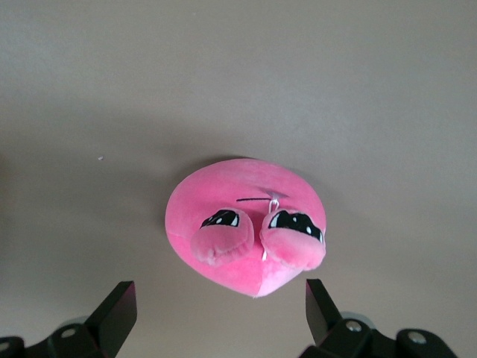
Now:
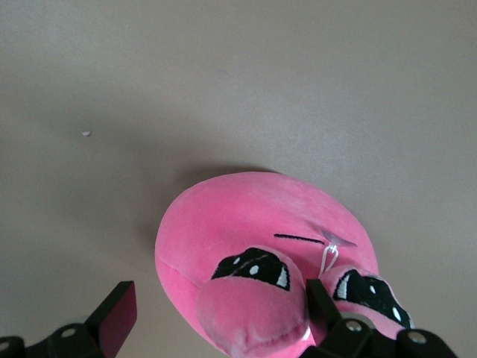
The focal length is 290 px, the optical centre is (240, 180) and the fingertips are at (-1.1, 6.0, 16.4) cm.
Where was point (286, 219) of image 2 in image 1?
[244, 189]
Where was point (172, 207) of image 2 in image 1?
[171, 197]
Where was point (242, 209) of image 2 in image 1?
[214, 188]
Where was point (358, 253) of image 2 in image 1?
[298, 201]
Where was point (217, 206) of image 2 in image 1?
[198, 188]
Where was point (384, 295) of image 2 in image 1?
[302, 221]
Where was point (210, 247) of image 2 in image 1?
[197, 216]
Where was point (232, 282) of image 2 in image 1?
[206, 228]
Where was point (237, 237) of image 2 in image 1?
[213, 206]
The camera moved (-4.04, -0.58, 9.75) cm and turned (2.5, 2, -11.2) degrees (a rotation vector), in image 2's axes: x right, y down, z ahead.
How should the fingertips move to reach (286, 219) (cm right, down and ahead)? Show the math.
Same point in image 1: (244, 189)
Lens distortion: small
Corrected for the turn = (244, 189) rotated by (-2.5, -2, 11.2) degrees = (231, 201)
Shift in x = 231 - 286 = -55 px
Pixels from centre = 231 - 240 = -9 px
Depth = (focal length * move right - pixels from centre * move ahead) / shift = (290 * (-4.04) - (-9) * 9.75) / (-55) = (-1171.6 - (-87.75)) / (-55) = -1083.85 / (-55) = 19.7 cm
Right of the camera = (x - centre x) * depth / focal length = (286 - 240) * 19.7 / 290 = 3.1 cm
Down from the camera = (y - centre y) * depth / focal length = (219 - 180) * 19.7 / 290 = 2.6 cm
Offset = (right, down, depth) - fingertips = (3.1, 2.6, 19.7) - (-1.1, 6.0, 16.4) = (4.2, -3.4, 3.3) cm
Between the fingers? no
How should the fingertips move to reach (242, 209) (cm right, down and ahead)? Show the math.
Same point in image 1: (214, 188)
Lens distortion: small
Corrected for the turn = (214, 188) rotated by (-2.5, -2, 11.2) degrees = (201, 194)
Shift in x = 201 - 242 = -41 px
Pixels from centre = 201 - 240 = -39 px
Depth = (focal length * move right - pixels from centre * move ahead) / shift = (290 * (-4.04) - (-39) * 9.75) / (-41) = (-1171.6 - (-380.25)) / (-41) = -791.35 / (-41) = 19.3 cm
Right of the camera = (x - centre x) * depth / focal length = (242 - 240) * 19.3 / 290 = 0.1 cm
Down from the camera = (y - centre y) * depth / focal length = (209 - 180) * 19.3 / 290 = 1.9 cm
Offset = (right, down, depth) - fingertips = (0.1, 1.9, 19.3) - (-1.1, 6.0, 16.4) = (1.2, -4.1, 2.9) cm
Between the fingers? no
